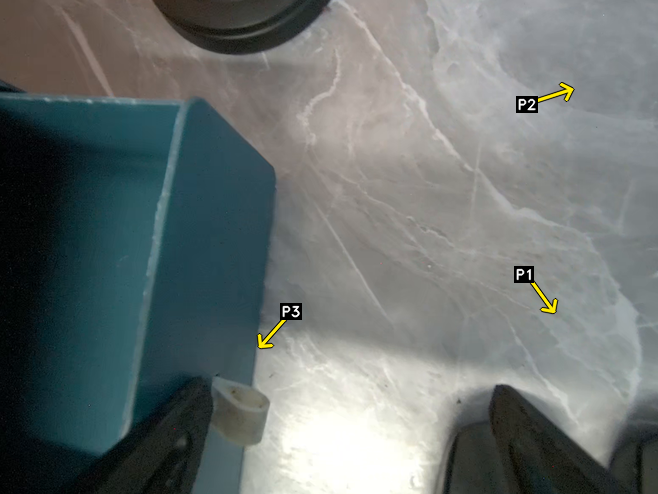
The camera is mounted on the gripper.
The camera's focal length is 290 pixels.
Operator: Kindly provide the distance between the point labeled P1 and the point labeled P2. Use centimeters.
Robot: 10.1 cm
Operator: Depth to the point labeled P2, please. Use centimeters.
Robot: 12.9 cm
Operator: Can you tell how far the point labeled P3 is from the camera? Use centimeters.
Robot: 15.0 cm
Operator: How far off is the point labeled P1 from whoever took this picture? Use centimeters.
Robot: 12.7 cm
